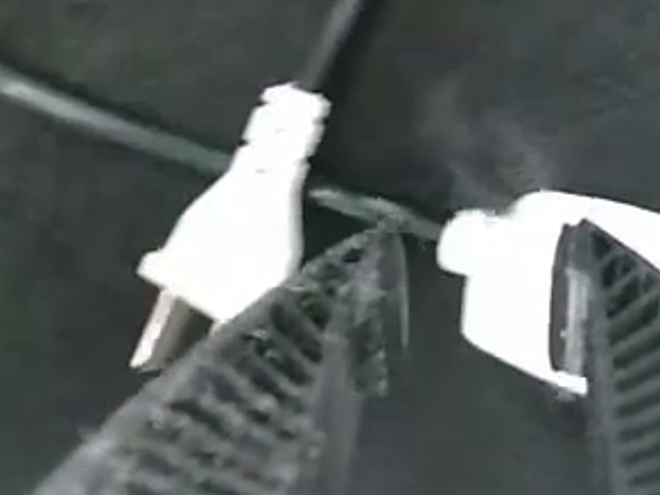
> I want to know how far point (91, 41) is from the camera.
179 mm
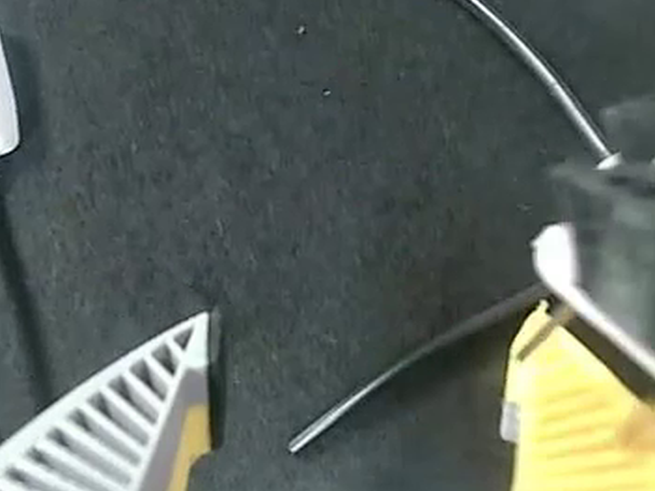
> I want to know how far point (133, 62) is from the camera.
253 mm
